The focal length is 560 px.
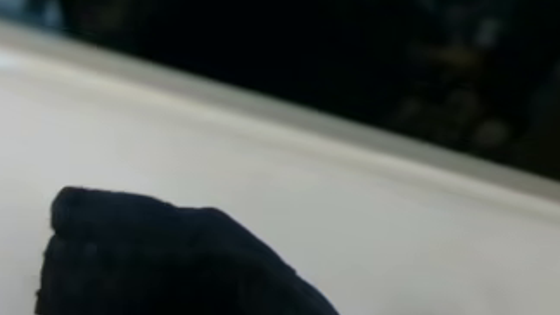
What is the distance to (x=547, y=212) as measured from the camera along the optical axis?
1.946 ft

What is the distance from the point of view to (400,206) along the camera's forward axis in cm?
57.3

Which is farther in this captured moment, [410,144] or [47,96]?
[410,144]

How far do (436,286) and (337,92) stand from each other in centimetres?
24.9

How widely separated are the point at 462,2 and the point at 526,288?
342 mm

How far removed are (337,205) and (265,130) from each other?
11.1 cm

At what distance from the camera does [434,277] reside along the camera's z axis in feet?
2.049

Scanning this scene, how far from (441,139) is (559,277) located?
0.223 m

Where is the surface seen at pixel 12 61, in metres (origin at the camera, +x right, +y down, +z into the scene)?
(-0.216, -0.078, 0.476)

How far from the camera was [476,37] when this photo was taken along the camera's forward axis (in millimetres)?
578

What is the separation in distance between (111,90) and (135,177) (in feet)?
0.280

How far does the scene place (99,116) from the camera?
1.651 ft

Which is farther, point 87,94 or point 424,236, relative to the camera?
point 424,236

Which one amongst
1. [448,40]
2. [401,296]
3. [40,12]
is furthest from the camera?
[401,296]

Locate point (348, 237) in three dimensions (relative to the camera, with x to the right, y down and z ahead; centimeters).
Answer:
(7.3, 8.5, 58.6)

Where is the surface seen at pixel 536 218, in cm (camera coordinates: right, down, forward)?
(28.3, 6.8, 59.6)

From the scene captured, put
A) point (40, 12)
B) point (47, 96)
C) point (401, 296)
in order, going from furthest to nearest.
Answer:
point (401, 296) > point (40, 12) > point (47, 96)

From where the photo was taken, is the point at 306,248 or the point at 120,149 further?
the point at 306,248

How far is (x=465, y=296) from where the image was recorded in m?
0.645

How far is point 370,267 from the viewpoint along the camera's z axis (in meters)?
0.609

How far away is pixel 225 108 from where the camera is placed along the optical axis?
1.700 feet

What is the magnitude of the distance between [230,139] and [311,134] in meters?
0.077

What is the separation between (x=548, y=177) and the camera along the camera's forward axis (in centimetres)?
65.1
